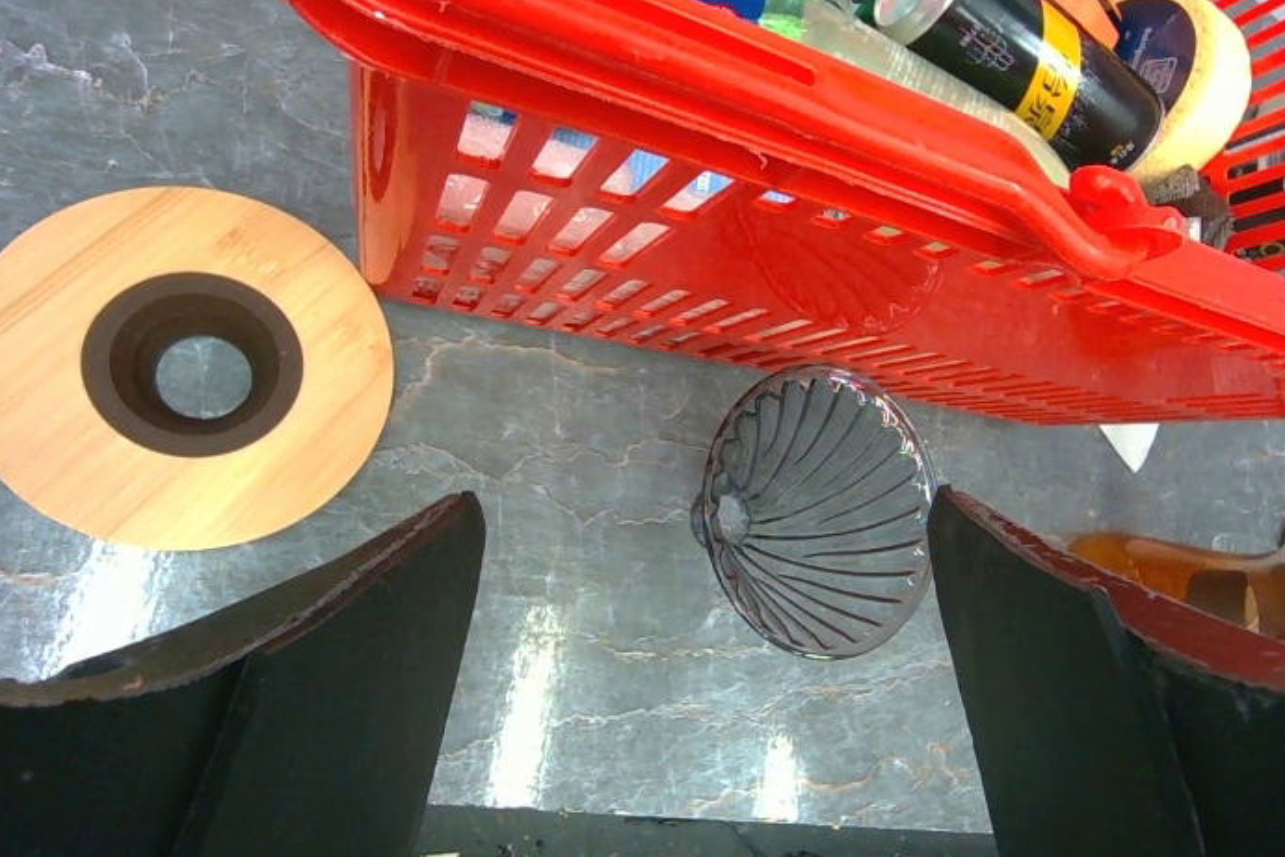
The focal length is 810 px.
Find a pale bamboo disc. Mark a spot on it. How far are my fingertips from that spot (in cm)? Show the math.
Where the fingertips would meet: at (706, 513), depth ≈ 14.9 cm
Pale bamboo disc: at (158, 266), depth ≈ 25.6 cm
Ahead = object depth - fingertip depth = 25.6 - 14.9 = 10.7 cm
Right of the fingertips ≈ -17.7 cm
Down from the fingertips ≈ -6.6 cm
Total distance = sqrt(ahead^2 + right^2 + down^2) = sqrt(10.7^2 + (-17.7)^2 + (-6.6)^2) = 21.7 cm
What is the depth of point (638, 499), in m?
0.353
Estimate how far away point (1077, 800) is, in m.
0.089
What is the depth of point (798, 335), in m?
0.292
